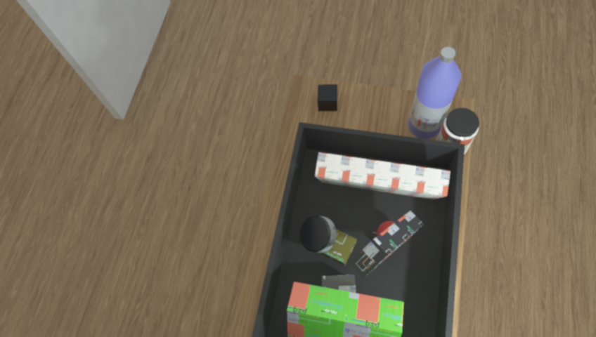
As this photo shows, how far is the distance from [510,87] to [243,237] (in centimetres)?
126.5

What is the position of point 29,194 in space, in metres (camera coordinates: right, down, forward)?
(-1.103, 0.105, 1.988)

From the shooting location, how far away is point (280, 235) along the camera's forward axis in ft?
3.596

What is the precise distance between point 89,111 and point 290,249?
138.2cm

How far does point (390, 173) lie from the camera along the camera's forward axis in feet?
3.415

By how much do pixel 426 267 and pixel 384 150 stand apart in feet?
0.997

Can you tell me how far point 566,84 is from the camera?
2008 mm

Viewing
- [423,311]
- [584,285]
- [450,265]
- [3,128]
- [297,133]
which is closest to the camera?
[450,265]

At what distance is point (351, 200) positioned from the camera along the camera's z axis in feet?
4.035

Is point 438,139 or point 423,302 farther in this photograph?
point 438,139

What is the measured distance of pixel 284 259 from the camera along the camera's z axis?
46.48 inches

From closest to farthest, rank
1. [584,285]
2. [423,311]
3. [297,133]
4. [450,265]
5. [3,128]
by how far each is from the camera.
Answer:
[450,265] → [423,311] → [297,133] → [584,285] → [3,128]

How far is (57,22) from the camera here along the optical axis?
1.591 meters

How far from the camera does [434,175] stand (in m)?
1.028

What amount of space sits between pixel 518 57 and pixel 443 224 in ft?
4.058

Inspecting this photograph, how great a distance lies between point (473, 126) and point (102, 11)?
4.673 feet

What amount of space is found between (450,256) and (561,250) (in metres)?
0.933

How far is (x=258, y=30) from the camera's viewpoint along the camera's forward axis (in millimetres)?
2247

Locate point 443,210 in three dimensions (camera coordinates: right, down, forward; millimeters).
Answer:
(362, 106, 1200)

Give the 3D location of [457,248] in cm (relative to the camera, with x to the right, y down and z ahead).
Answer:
(34.4, 17.2, 104.3)

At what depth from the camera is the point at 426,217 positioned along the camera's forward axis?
1.197m

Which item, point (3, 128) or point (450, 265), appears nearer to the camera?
point (450, 265)
